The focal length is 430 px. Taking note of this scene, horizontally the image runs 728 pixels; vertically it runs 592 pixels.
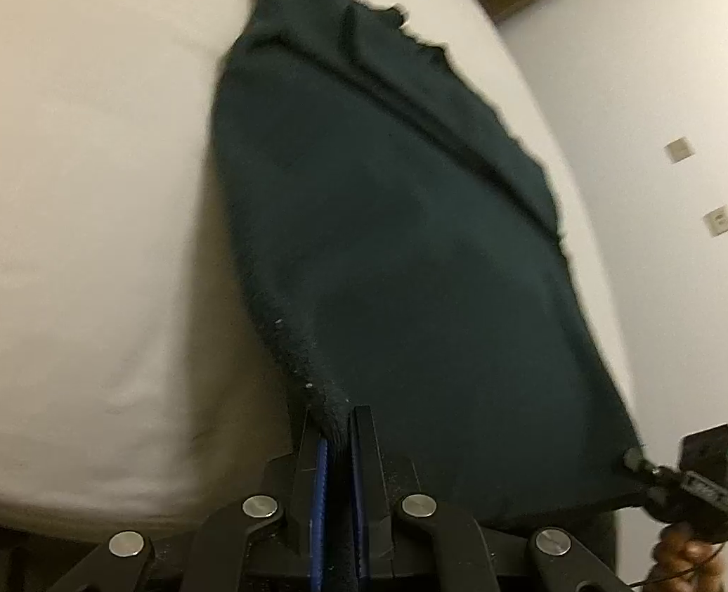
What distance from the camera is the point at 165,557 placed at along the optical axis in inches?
2.46

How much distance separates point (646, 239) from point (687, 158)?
0.409 meters

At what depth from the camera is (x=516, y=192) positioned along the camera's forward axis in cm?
45.8

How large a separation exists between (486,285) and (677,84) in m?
1.955

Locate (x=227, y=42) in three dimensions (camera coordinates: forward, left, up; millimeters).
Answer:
(242, 88, 170)

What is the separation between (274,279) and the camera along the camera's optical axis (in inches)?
7.15

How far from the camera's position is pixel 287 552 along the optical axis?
0.217 ft

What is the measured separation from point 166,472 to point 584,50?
2.478 metres

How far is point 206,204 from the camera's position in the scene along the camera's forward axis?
0.190m

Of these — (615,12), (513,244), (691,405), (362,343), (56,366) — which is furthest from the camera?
(615,12)

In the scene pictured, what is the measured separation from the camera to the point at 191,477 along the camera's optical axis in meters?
0.139

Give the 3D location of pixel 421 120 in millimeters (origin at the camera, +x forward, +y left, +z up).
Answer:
(369, -53, 159)

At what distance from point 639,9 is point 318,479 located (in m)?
2.611

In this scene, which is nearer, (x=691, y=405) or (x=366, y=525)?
(x=366, y=525)

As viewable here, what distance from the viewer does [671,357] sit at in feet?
4.174

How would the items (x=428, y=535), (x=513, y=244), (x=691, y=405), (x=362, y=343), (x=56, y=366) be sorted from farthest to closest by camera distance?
(x=691, y=405) → (x=513, y=244) → (x=362, y=343) → (x=56, y=366) → (x=428, y=535)

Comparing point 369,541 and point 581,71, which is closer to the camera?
point 369,541

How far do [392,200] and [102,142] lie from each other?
175 millimetres

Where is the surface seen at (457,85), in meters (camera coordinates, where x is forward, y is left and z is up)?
(0.479, -0.117, 0.258)

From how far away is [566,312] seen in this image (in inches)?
16.35

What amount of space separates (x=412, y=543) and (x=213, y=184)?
0.181m

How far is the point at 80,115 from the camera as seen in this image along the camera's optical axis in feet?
0.508

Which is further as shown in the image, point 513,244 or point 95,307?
point 513,244
